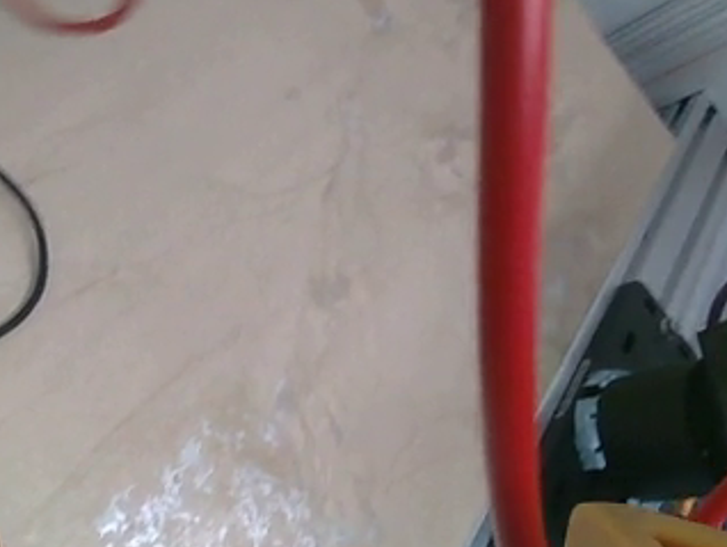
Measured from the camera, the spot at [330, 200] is 0.408 meters away.
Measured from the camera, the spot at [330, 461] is 0.369 meters away.
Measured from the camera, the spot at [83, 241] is 0.323 meters away.
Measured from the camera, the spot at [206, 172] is 0.368 meters away.
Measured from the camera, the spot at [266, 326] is 0.366 meters away.
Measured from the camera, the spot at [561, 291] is 0.499 meters away.
